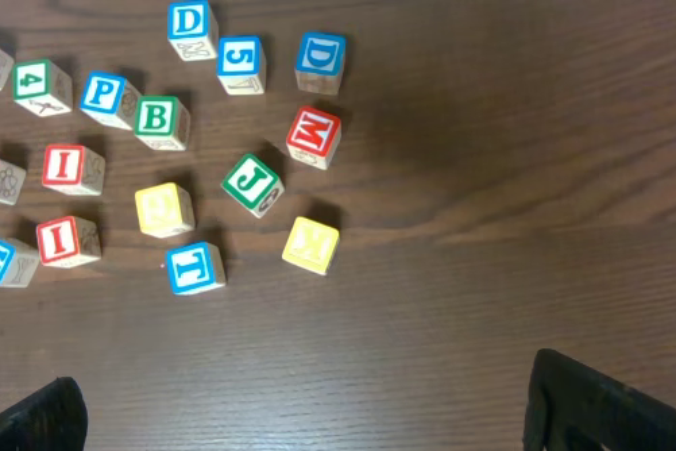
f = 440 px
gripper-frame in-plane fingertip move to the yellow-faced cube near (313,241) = 13 mm right; 48 mm down.
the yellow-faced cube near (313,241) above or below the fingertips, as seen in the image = Above.
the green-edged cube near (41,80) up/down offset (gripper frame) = 46 mm up.
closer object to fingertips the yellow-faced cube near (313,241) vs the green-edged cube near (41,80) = The yellow-faced cube.
